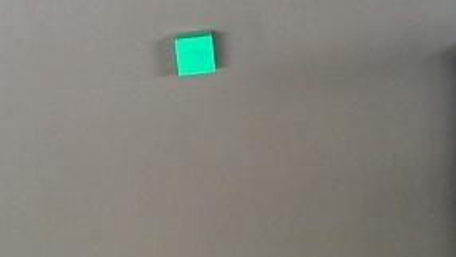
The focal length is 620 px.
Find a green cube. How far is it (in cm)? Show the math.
Position in the image: (195, 47)
Opposite edges: (193, 32), (198, 74)
Size in the image = √((198 − 193)² + (74 − 32)²) = 42 px
Real size ≈ 4.1 cm
Depth = focal length × real size / size in the image = 620 × 4.1 / 42 = 60.5 cm
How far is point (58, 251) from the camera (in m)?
0.654
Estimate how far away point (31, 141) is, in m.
0.628
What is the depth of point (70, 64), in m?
0.610
